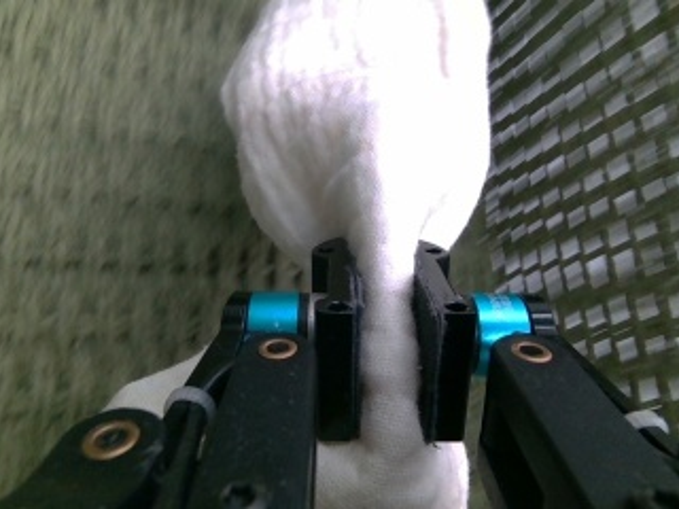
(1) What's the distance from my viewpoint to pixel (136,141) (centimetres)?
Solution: about 15.9 centimetres
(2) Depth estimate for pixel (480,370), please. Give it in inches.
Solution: about 3.0 inches
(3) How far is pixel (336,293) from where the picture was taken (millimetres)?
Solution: about 82 millimetres
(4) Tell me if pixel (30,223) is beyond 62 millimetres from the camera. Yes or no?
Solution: yes
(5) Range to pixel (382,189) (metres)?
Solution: about 0.094 metres
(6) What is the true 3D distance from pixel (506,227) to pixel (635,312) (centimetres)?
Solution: about 6.9 centimetres
